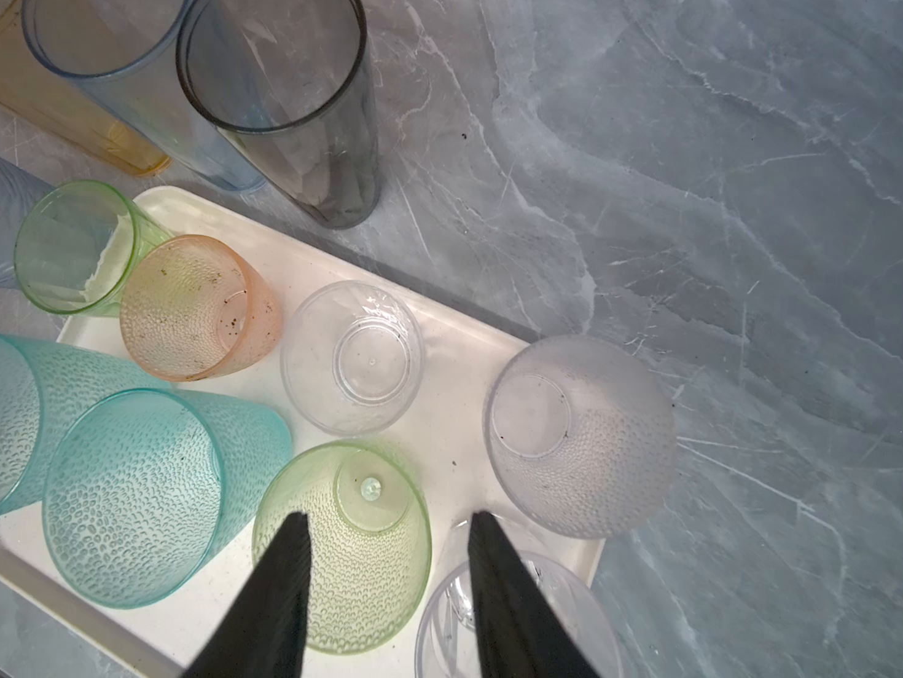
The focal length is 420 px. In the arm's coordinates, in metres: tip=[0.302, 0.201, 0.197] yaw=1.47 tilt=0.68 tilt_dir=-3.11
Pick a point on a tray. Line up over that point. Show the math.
Tray: at (154, 638)
Where the gripper would land: (422, 439)
Error right in the image ≈ -0.173 m
Error up in the image ≈ -0.116 m
Image right, in the arm's axes = (cos(yaw), sin(yaw)) = (cos(1.47), sin(1.47)) = (0.101, 0.995)
Image up, in the arm's axes = (-sin(yaw), cos(yaw)) = (-0.995, 0.101)
Move = error right × image right + error up × image up = -0.173 × (0.101, 0.995) + (-0.116) × (-0.995, 0.101) = (0.098, -0.184) m
New position = tip + move = (0.302, 0.201) + (0.098, -0.184) = (0.400, 0.017) m
Distance to move = √(0.098² + (-0.184)²) = 0.208 m
Already lined up (within 0.02 m)? 0.208 ≥ 0.02, so no
